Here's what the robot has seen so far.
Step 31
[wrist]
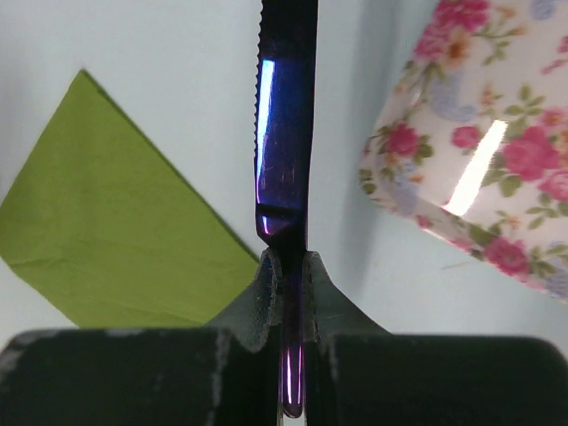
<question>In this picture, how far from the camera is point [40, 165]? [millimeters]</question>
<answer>293 mm</answer>
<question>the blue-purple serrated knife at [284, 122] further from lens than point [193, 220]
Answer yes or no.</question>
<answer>No</answer>
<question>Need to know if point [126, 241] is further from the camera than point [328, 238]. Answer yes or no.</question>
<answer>Yes</answer>
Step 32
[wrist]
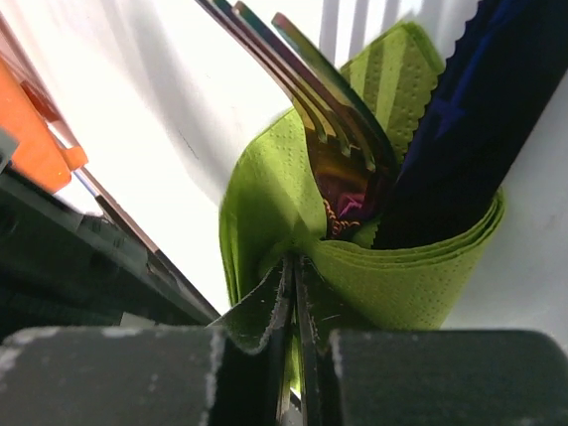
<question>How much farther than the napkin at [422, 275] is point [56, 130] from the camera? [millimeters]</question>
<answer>397 mm</answer>
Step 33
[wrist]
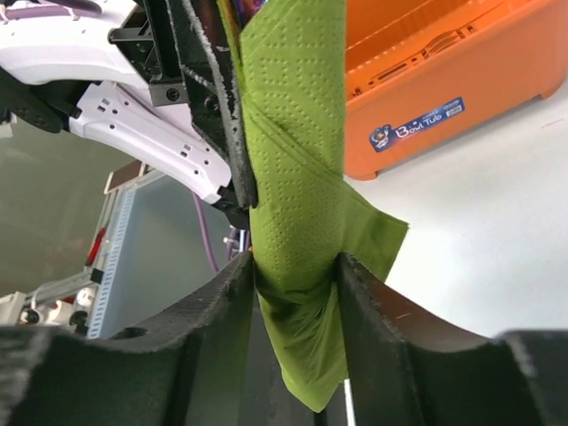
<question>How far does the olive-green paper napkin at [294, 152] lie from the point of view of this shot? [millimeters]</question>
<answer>103 mm</answer>
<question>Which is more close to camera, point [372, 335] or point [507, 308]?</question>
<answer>Point [372, 335]</answer>
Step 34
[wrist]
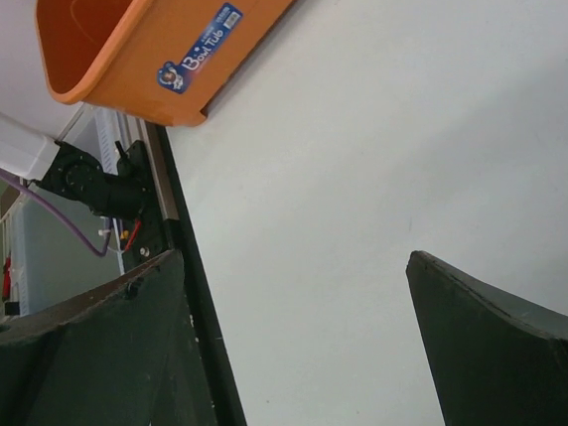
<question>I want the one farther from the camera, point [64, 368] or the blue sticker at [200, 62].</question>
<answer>The blue sticker at [200, 62]</answer>
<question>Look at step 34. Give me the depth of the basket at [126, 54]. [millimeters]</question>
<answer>407 mm</answer>
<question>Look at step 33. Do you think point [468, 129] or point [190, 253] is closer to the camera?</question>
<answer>Point [468, 129]</answer>
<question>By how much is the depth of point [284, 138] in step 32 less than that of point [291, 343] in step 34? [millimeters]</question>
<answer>290 mm</answer>
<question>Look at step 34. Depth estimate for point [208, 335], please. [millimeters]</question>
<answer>474 mm</answer>
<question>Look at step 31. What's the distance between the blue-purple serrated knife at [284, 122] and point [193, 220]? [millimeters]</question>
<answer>158 mm</answer>
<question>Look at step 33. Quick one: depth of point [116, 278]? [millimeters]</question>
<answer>824 mm</answer>
